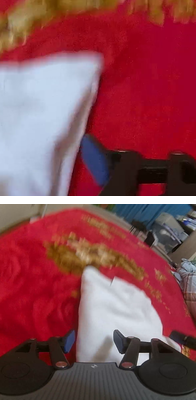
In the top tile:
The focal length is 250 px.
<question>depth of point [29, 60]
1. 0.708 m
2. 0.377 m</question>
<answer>2</answer>
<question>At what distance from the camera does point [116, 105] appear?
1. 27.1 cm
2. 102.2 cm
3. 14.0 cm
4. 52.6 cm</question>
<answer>1</answer>
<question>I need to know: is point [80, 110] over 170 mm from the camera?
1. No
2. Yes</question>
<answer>2</answer>
